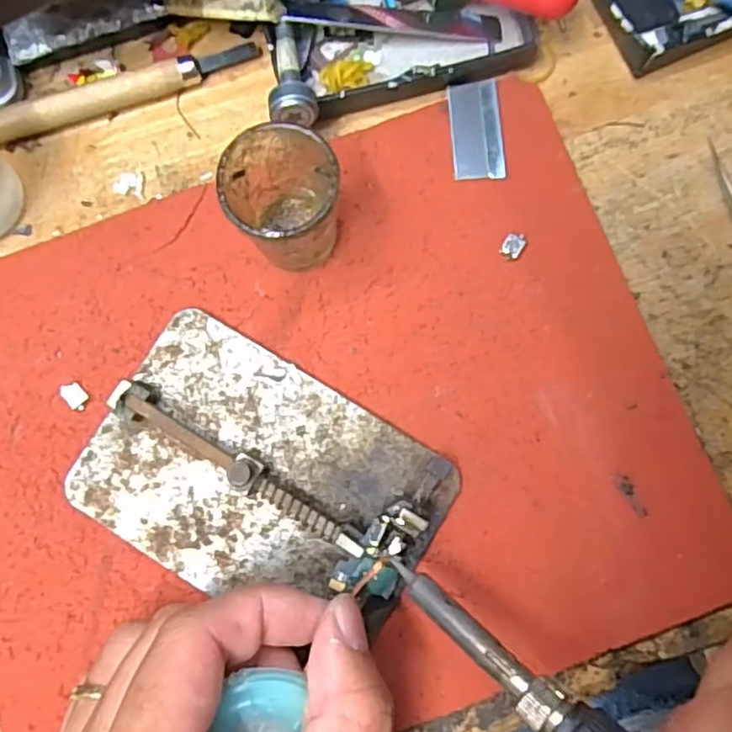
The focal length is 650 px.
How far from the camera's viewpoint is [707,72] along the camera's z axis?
252mm

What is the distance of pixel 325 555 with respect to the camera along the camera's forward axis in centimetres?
22.0

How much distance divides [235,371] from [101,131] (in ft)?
0.364

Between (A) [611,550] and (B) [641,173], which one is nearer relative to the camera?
(A) [611,550]

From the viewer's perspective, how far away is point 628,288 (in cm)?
23.9

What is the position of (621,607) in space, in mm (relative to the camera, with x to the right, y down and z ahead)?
(86, 81, 218)

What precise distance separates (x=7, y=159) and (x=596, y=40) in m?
0.233

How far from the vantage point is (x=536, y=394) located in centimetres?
23.0

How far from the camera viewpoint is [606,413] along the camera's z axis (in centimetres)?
22.8

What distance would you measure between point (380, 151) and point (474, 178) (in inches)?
1.45

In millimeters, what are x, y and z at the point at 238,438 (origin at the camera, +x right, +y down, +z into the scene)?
(-44, 25, 226)

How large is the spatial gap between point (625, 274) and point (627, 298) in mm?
10

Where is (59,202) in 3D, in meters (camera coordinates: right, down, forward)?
(-0.117, -0.062, 0.248)

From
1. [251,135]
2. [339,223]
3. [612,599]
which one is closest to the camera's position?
[251,135]

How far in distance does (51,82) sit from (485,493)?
0.229 m

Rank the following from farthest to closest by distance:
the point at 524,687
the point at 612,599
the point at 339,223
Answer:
the point at 339,223 → the point at 612,599 → the point at 524,687

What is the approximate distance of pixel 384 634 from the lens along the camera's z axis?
0.713ft

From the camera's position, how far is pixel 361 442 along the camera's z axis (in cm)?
22.5

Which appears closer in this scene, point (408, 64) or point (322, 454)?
point (322, 454)

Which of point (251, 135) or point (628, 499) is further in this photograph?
point (628, 499)

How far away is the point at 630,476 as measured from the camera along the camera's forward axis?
225 mm

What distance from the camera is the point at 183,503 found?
22.3 centimetres

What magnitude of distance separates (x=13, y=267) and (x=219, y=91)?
0.337 ft
